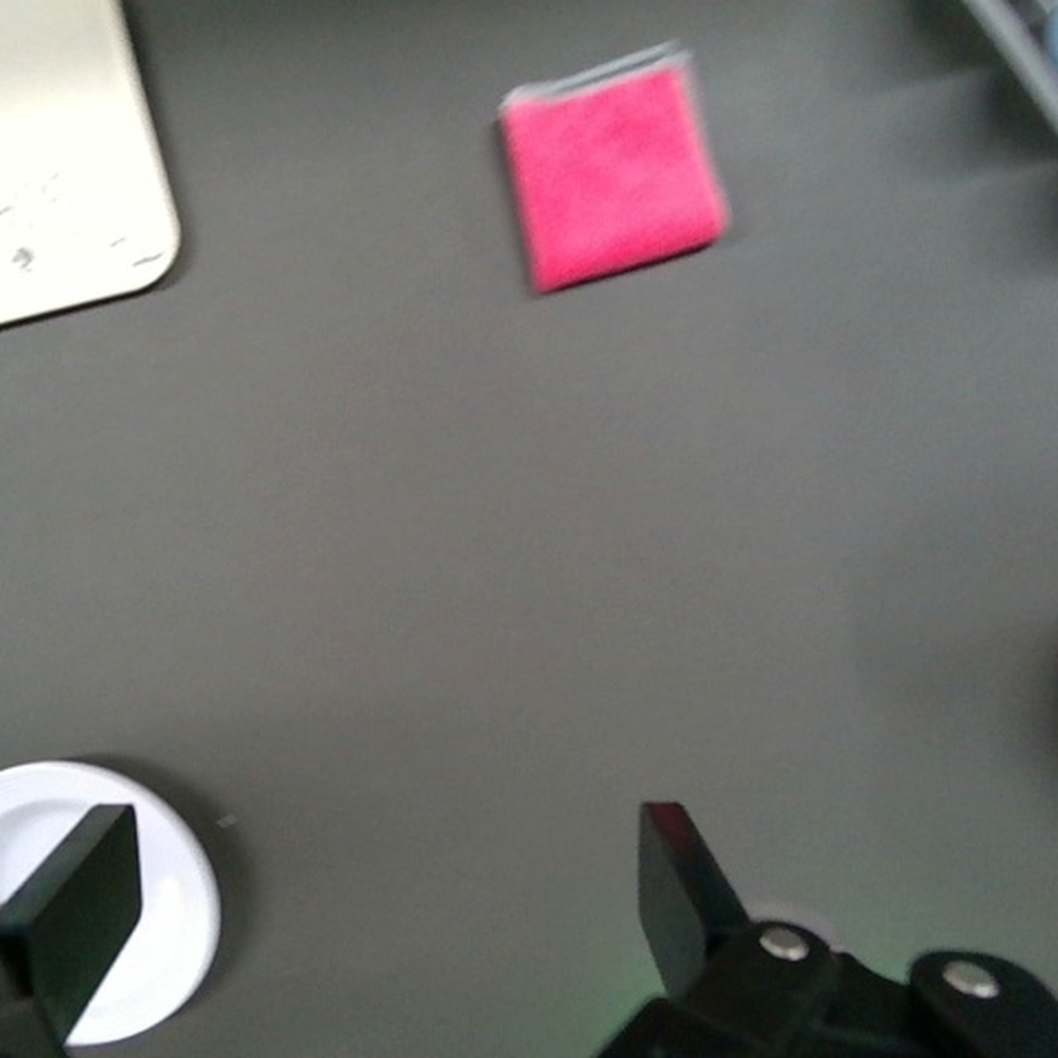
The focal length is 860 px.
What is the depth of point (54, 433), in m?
0.588
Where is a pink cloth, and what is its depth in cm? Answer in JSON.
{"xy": [616, 186], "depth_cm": 53.1}
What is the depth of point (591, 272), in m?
0.544
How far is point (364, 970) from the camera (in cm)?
64.6
